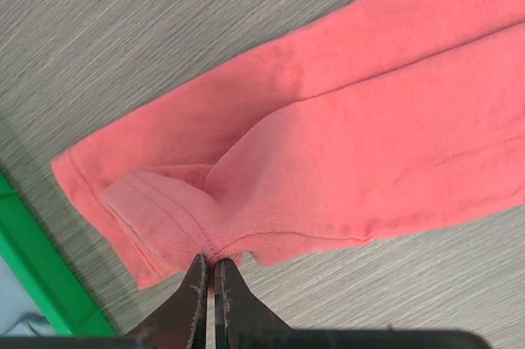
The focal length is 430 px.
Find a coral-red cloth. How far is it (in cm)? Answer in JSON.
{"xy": [410, 113], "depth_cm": 27.9}
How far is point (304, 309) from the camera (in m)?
0.333
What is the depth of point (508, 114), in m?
0.268
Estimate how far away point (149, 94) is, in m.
0.328
